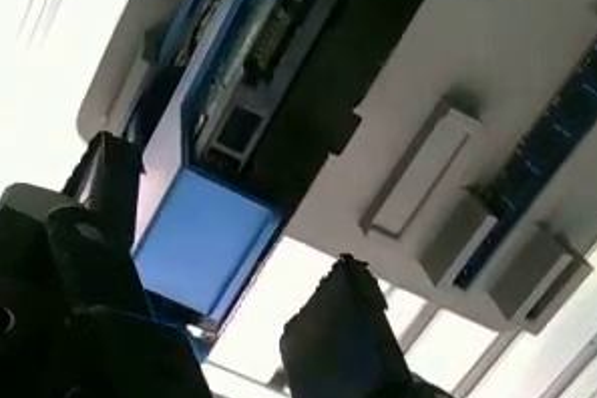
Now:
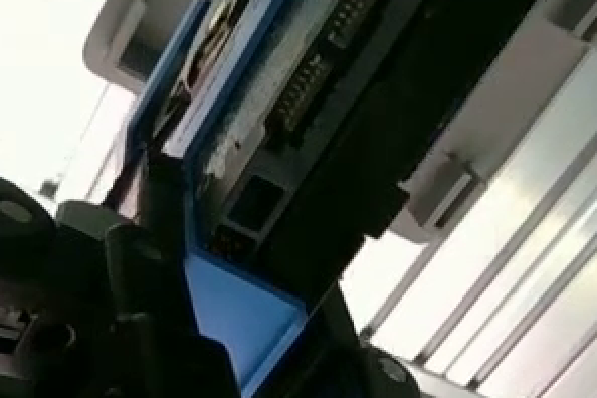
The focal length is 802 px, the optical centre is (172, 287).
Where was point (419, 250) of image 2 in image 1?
[497, 335]
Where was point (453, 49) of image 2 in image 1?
moved
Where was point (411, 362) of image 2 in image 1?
out of view
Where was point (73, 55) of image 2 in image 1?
[66, 122]
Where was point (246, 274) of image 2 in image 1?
moved
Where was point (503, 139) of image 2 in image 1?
out of view
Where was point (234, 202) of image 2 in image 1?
moved
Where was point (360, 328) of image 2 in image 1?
out of view
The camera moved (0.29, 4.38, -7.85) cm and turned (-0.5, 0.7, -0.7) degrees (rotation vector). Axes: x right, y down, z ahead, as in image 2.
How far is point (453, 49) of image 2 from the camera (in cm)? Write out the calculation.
Match in image 1: it moved, so can't triangulate
Depth ≈ 10.2 cm
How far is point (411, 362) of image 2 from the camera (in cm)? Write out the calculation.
Match in image 1: out of view, so can't triangulate
Depth ≈ 47.5 cm
